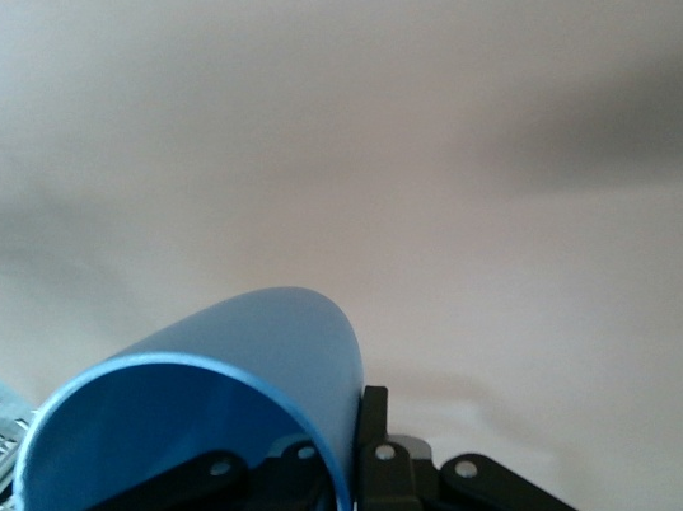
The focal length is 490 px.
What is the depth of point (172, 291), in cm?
66.7
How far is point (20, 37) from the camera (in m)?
0.454
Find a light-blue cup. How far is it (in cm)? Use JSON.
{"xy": [258, 370], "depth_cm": 10.5}
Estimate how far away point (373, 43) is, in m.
0.344
